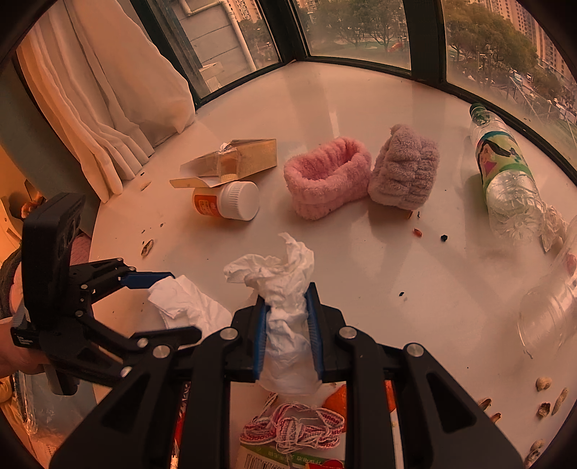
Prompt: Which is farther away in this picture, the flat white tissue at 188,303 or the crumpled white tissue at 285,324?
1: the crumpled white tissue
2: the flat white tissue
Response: 2: the flat white tissue

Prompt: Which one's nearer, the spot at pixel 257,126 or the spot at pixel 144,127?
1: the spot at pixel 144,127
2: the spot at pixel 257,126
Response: 2: the spot at pixel 257,126

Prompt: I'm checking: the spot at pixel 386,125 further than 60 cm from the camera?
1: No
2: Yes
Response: 1: No

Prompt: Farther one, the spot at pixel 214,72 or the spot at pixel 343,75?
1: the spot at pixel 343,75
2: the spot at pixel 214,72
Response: 2: the spot at pixel 214,72

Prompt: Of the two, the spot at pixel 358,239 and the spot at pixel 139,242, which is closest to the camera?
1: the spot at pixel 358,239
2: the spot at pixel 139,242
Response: 1: the spot at pixel 358,239

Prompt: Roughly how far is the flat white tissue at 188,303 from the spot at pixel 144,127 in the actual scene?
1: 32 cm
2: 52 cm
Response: 2: 52 cm

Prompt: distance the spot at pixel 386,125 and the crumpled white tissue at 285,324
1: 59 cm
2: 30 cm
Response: 2: 30 cm

